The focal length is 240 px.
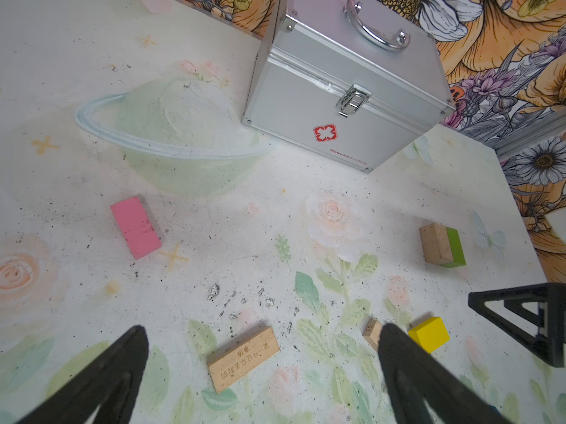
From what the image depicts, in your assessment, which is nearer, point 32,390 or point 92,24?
point 32,390

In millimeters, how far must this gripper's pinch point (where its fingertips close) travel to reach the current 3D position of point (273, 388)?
215

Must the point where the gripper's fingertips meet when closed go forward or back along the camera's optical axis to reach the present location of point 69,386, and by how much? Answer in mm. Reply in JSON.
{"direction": "back", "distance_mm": 33}

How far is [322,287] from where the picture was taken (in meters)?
0.334

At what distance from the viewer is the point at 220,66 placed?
39.9cm

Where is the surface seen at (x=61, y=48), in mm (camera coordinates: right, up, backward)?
(-297, 206, -290)

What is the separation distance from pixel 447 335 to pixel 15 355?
1.670 ft

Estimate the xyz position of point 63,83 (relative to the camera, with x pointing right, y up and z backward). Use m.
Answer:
(-0.279, 0.153, -0.277)

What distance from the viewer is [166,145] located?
30.8 cm

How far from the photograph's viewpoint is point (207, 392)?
23.8 cm

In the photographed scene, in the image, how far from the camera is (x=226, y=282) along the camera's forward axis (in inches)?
11.08

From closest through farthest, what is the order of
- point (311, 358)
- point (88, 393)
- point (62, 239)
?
point (88, 393) → point (62, 239) → point (311, 358)

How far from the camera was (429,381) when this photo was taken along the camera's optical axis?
0.073 m

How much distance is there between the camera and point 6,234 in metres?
0.208

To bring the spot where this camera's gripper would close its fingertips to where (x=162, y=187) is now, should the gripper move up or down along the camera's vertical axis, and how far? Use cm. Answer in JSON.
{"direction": "up", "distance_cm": 7.7}

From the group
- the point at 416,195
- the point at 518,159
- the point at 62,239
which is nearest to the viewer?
the point at 62,239

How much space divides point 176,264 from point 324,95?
0.272 meters

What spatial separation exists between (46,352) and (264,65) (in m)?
0.350

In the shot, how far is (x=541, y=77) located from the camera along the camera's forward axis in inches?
22.95

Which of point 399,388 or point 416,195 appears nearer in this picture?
point 399,388

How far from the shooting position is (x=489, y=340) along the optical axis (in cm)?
43.8

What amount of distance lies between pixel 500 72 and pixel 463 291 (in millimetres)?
474

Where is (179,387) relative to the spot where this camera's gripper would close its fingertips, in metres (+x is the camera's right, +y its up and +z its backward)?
(-0.093, -0.111, -0.135)

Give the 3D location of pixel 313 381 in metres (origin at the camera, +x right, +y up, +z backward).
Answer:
(0.034, -0.184, -0.287)

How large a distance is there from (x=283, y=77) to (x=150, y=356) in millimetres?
327

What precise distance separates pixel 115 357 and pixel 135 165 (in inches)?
10.39

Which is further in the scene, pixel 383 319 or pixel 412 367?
pixel 383 319
